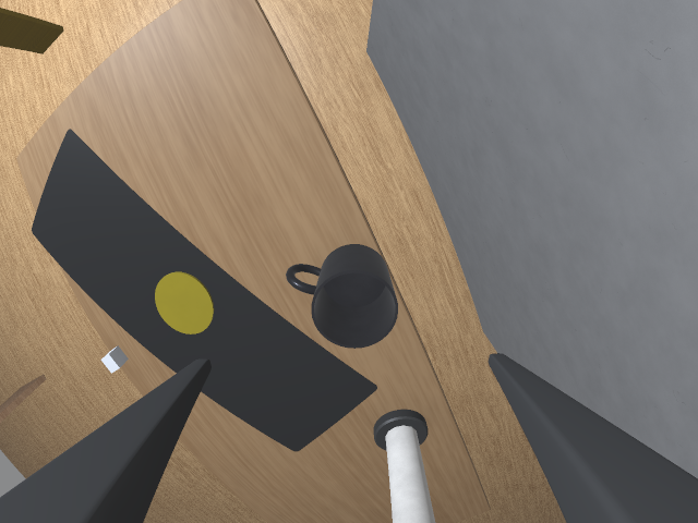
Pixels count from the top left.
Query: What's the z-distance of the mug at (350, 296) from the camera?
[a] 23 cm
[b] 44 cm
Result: [b] 44 cm
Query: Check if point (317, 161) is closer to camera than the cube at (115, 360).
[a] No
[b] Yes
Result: [b] Yes
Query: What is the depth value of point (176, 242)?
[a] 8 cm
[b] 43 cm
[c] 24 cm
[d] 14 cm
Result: [b] 43 cm
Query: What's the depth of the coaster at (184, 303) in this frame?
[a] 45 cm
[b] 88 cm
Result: [a] 45 cm
